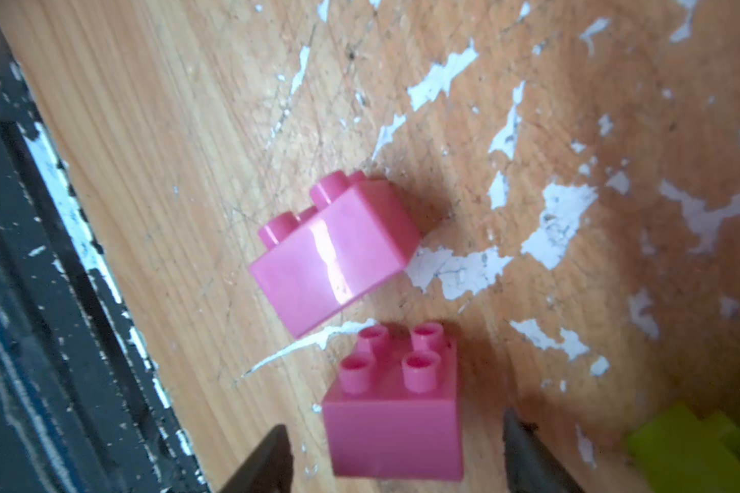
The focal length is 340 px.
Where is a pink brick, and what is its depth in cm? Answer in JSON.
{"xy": [389, 404], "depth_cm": 7.8}
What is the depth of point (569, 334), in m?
0.099
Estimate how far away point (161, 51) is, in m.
0.105
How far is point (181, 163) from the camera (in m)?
0.111
